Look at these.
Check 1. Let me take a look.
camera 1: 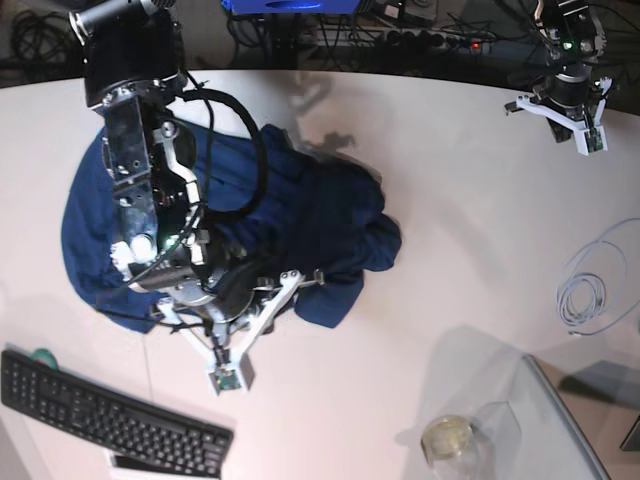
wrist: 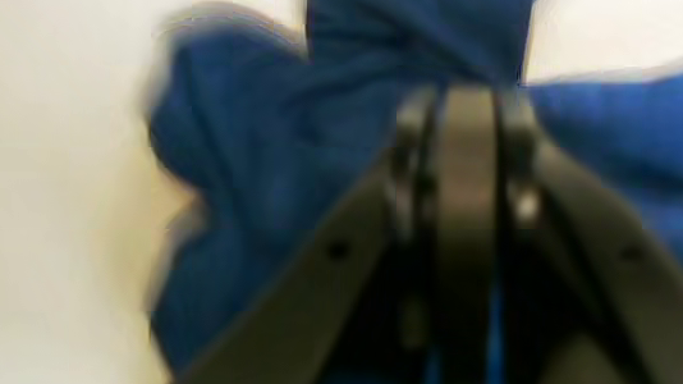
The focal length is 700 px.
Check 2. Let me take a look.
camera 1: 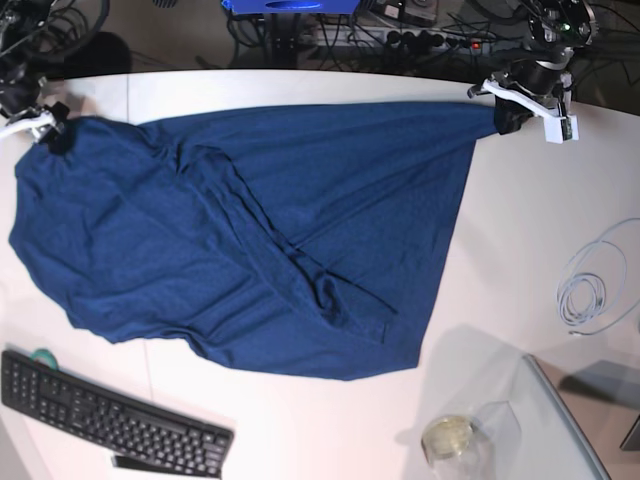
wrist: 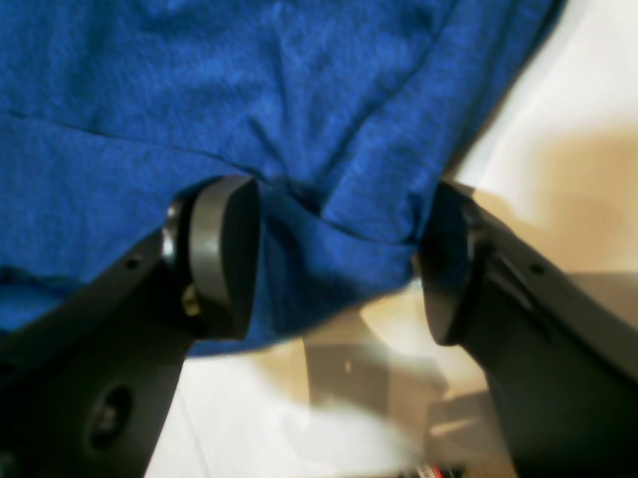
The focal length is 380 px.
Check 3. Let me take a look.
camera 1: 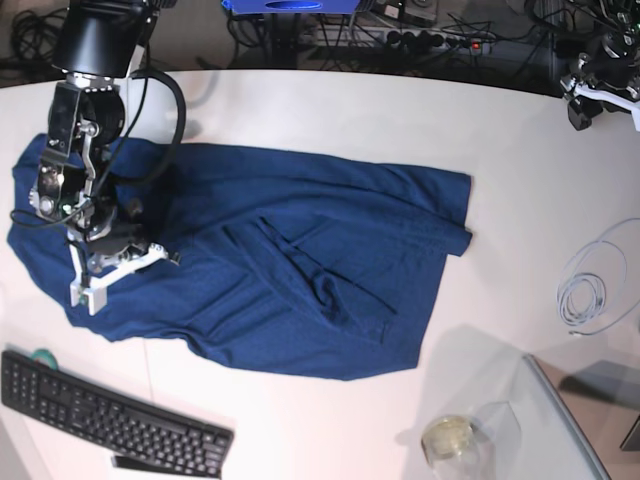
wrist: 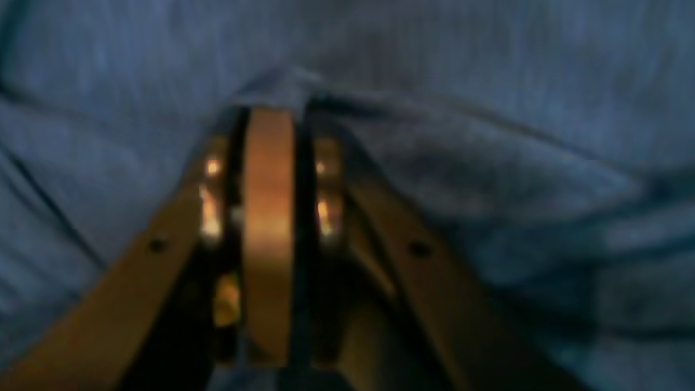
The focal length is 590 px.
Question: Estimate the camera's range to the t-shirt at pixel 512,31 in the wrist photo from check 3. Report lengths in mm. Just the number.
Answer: 172

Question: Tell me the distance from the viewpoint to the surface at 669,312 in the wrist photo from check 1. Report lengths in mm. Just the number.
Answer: 69

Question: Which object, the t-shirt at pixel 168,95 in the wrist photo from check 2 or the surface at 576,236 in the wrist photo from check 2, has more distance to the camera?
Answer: t-shirt at pixel 168,95 in the wrist photo from check 2

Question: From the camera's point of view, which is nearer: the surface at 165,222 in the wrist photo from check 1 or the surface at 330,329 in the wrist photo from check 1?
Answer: surface at 330,329 in the wrist photo from check 1

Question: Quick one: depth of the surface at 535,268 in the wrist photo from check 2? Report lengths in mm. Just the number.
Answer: 73

